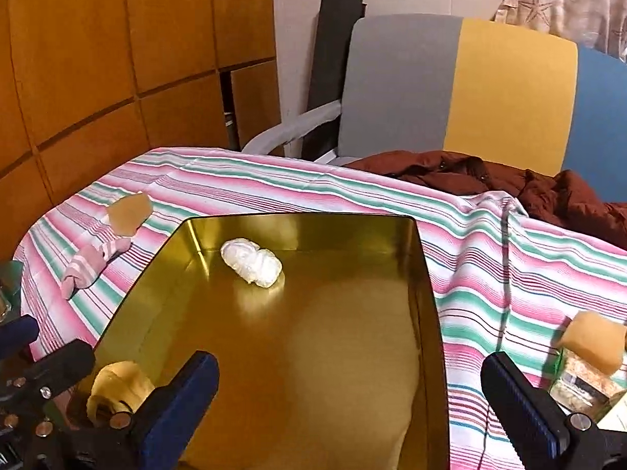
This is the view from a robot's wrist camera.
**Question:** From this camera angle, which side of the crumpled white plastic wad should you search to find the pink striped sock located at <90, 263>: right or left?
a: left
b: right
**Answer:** a

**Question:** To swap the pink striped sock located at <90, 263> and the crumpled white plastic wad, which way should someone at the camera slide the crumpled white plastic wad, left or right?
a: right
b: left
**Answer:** b

